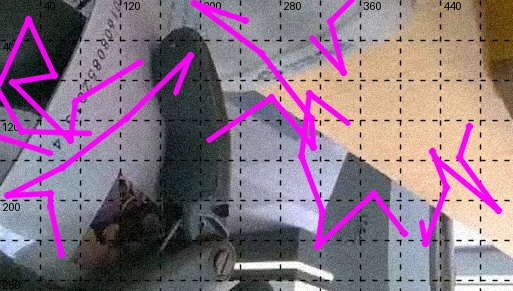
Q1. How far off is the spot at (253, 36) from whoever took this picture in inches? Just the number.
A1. 6.3

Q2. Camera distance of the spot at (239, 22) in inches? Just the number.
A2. 6.0

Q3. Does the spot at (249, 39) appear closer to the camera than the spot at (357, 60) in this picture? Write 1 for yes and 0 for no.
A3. 1

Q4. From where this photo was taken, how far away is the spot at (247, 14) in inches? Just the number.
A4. 5.9

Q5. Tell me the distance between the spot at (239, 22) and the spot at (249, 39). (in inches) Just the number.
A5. 0.4

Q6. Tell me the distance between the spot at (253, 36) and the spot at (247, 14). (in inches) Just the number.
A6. 0.4

